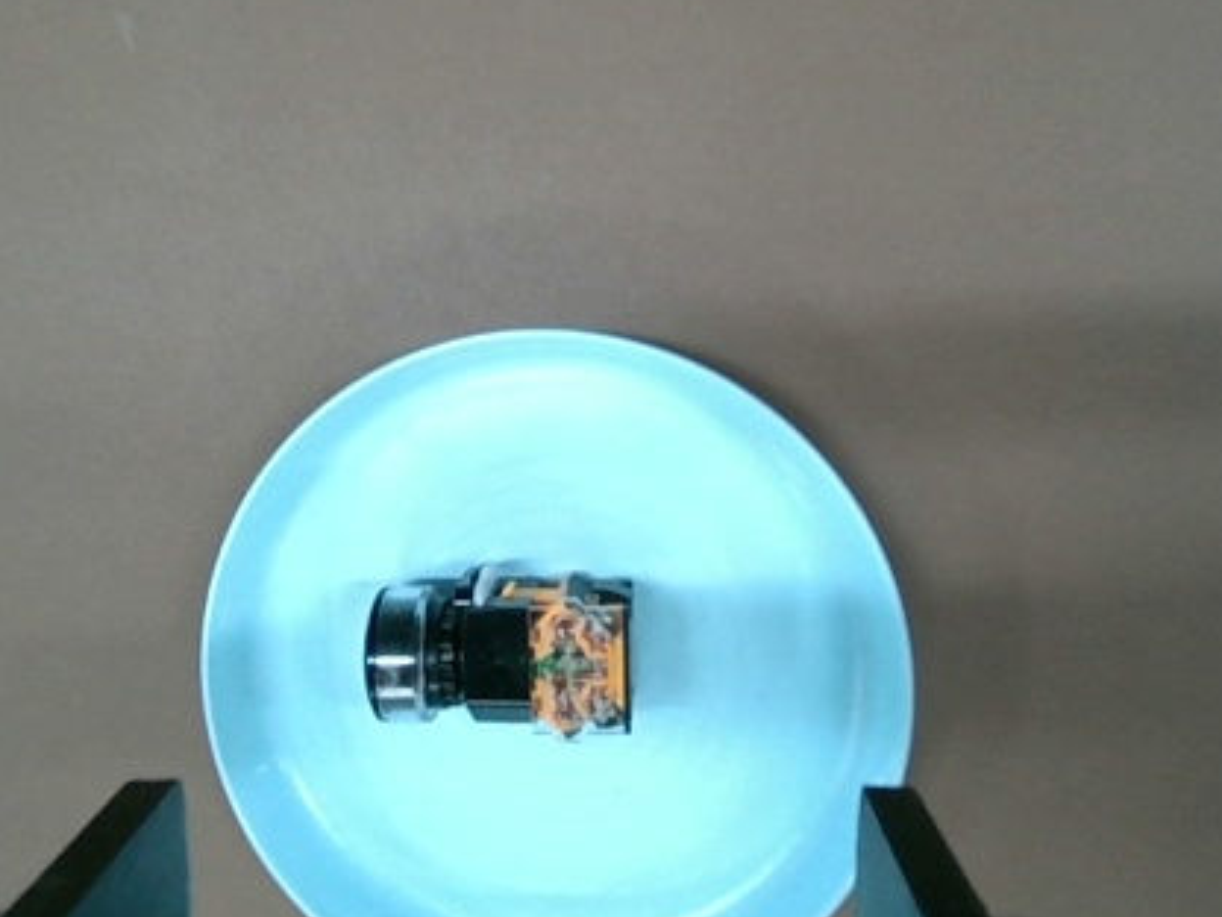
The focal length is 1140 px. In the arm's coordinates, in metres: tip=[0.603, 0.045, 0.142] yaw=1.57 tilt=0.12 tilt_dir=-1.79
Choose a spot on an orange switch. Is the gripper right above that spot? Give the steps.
Orange switch: pixel (530, 659)
Where the gripper would land: (609, 642)
Error right in the picture ≈ -0.020 m
Error up in the picture ≈ -0.004 m
Picture right, in the arm's axes = (cos(yaw), sin(yaw)) = (cos(1.57), sin(1.57)) = (0.001, 1.000)
Picture up, in the arm's axes = (-sin(yaw), cos(yaw)) = (-1.000, 0.001)
Move = error right × picture right + error up × picture up = -0.020 × (0.001, 1.000) + (-0.004) × (-1.000, 0.001) = (0.004, -0.020) m
Target = tip + move = (0.603, 0.045) + (0.004, -0.020) = (0.607, 0.025) m
Length of the move = √(0.004² + (-0.020)²) = 0.02040 m
Lined up (within 0.02 m)? 0.02040 ≥ 0.02, so no
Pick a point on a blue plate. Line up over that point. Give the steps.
Blue plate: pixel (821, 586)
Where the gripper would land: (609, 642)
Error right in the picture ≈ 0.052 m
Error up in the picture ≈ 0.010 m
Picture right, in the arm's axes = (cos(yaw), sin(yaw)) = (cos(1.57), sin(1.57)) = (0.001, 1.000)
Picture up, in the arm's axes = (-sin(yaw), cos(yaw)) = (-1.000, 0.001)
Move = error right × picture right + error up × picture up = 0.052 × (0.001, 1.000) + 0.010 × (-1.000, 0.001) = (-0.010, 0.052) m
Target = tip + move = (0.603, 0.045) + (-0.010, 0.052) = (0.593, 0.097) m
Length of the move = √((-0.010)² + 0.052²) = 0.053 m
Lined up before moving (within 0.02 m)? 0.053 ≥ 0.02, so no
